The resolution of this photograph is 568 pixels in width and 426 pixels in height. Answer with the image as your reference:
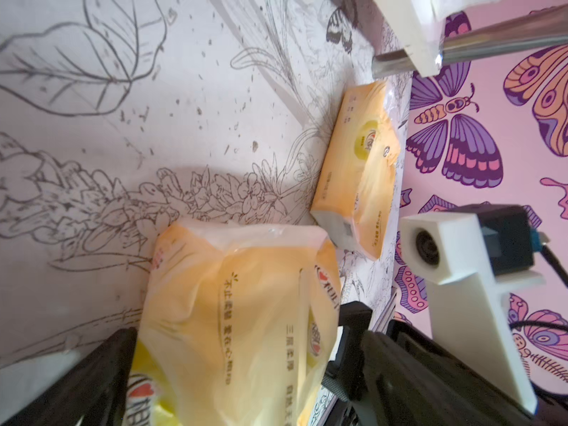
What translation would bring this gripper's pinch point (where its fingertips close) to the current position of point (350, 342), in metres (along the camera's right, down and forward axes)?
(0.061, 0.040, 0.090)

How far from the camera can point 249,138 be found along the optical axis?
134 mm

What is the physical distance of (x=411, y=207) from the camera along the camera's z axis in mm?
579

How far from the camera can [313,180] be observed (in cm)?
20.5

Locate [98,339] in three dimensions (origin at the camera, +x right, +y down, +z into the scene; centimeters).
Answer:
(-6.8, 4.4, 8.0)

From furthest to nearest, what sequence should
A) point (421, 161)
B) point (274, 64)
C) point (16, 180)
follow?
point (421, 161) > point (274, 64) > point (16, 180)

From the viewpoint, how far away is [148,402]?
74mm

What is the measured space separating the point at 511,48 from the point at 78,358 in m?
0.371

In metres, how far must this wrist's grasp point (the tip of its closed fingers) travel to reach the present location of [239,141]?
0.092

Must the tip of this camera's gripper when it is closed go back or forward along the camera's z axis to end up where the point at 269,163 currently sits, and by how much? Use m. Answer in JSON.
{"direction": "forward", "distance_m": 0.057}

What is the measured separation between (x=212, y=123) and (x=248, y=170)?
0.109 feet

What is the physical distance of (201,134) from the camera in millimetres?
107

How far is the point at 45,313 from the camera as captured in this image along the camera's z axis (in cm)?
6.6

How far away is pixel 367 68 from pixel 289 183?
0.194 m

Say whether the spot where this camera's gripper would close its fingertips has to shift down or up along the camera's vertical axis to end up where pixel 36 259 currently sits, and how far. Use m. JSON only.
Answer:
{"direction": "up", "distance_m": 0.036}

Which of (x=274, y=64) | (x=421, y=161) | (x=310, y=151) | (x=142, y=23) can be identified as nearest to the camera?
(x=142, y=23)

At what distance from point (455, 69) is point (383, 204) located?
1.384ft

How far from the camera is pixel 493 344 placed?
116 mm

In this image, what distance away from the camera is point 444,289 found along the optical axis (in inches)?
5.17

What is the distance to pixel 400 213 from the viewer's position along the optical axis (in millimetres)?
591

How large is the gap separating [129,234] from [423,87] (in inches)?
24.52

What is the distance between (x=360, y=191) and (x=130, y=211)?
0.539 ft

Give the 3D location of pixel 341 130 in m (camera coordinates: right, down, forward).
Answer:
(0.047, -0.066, 0.211)

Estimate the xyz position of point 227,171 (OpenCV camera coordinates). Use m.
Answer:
(-0.030, -0.021, 0.123)

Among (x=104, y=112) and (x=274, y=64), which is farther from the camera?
(x=274, y=64)

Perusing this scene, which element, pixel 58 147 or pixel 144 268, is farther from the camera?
pixel 144 268
